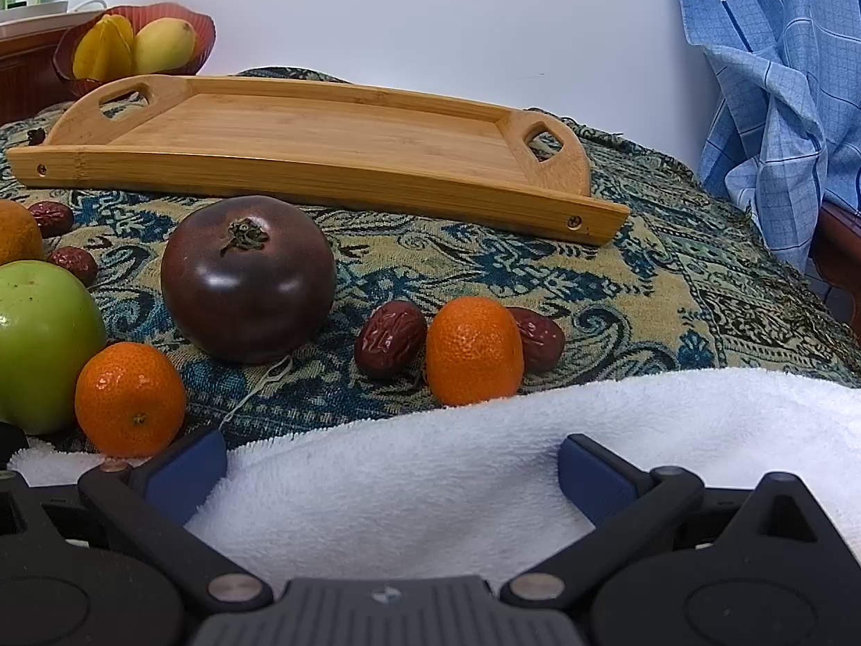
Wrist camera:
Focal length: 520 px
Operator: Which side of the image centre has room free of the patterned cloth at pixel <689, 287>, left or right?
Robot: left
Operator: Suppose a tracker confused the two and placed the green apple at the dark purple tomato at pixel <249, 271>'s location. In the image, is its error toward the right or left?
Robot: right
Operator: If the frame were rotated by two half-turns, where would the green apple sit relative to the dark purple tomato at pixel <249, 271>, right or left?
Robot: left
